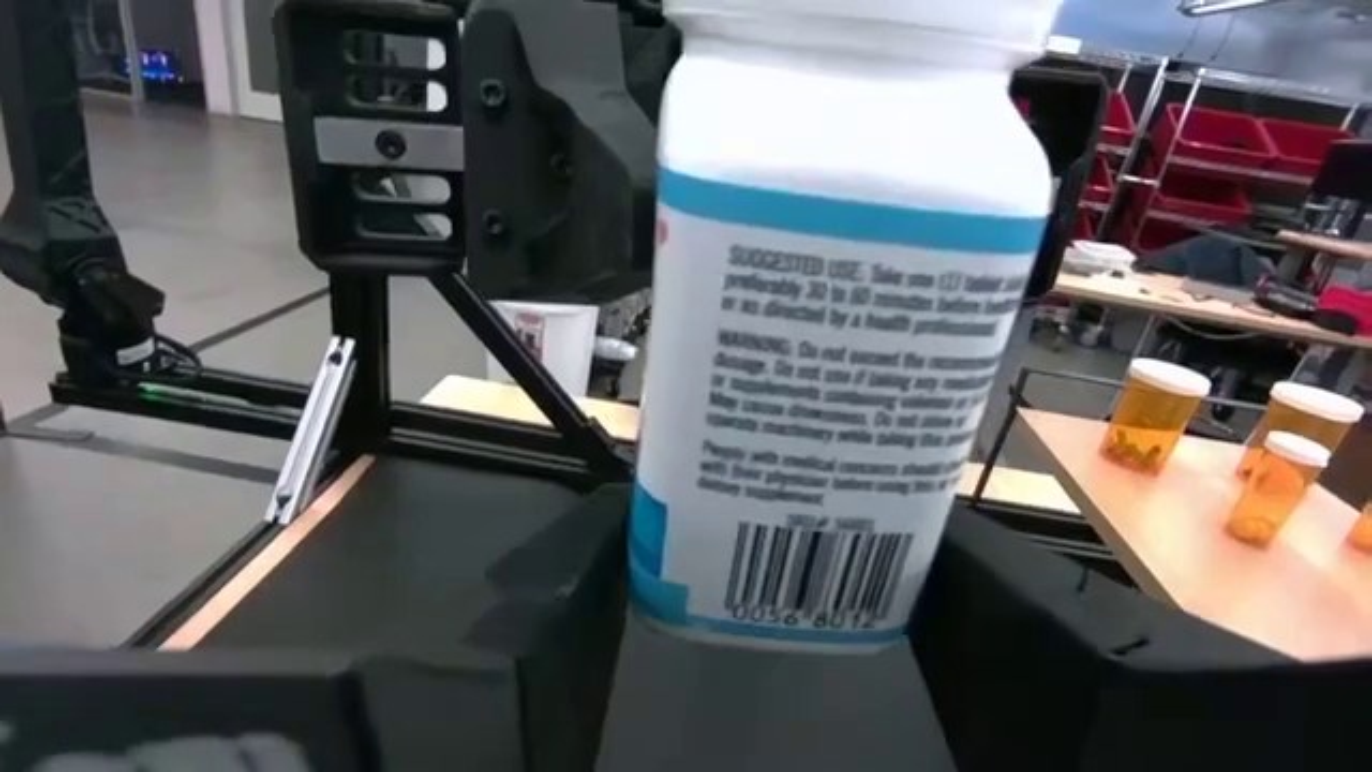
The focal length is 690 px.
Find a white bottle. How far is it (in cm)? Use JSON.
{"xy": [854, 181], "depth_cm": 6.3}
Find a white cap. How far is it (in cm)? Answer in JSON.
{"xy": [1160, 374], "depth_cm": 44.1}
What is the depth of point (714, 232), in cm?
6.5
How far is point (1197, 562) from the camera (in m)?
0.358
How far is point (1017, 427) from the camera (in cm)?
52.4
